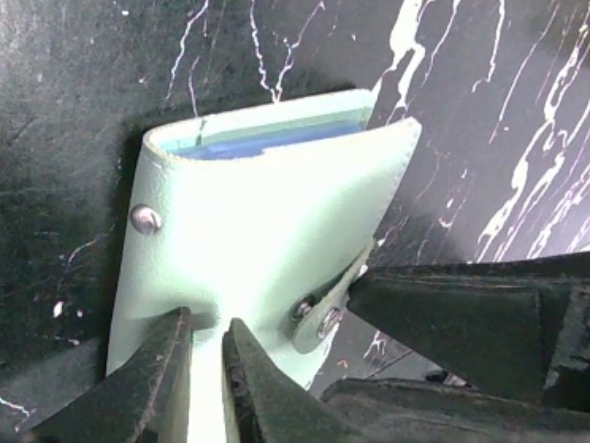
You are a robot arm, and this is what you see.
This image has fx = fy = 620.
1. Which object, the point at (467, 145) or the point at (151, 377), has more distance to the camera?
the point at (467, 145)
2. Which object, the point at (568, 94) or the point at (400, 305), has more distance to the camera?
the point at (568, 94)
3. Which object, the point at (436, 118) or the point at (53, 8), has more distance to the camera?
the point at (436, 118)
4. In this picture, how far from the camera is the point at (519, 183)?
12.3 inches
5. Estimate, in the real 3D scene, the distance from the point at (568, 94) to the point at (436, 118).
4.4 inches
